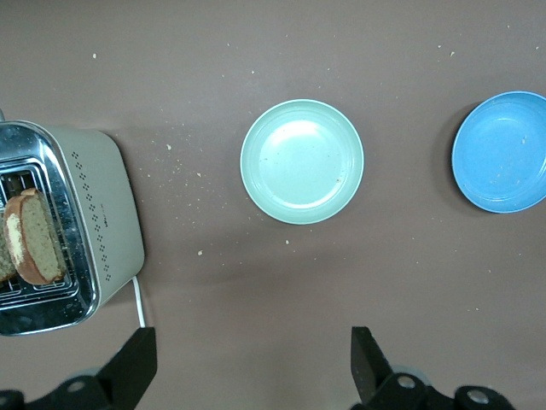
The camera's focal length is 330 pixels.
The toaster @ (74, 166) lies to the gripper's left.
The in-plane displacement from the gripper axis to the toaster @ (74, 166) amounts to 22.5 cm to the left and 9.2 cm up.
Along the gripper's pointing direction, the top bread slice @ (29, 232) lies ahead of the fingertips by 17.6 cm.
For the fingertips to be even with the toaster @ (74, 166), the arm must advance 22.8 cm.
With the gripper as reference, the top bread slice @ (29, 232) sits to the left.
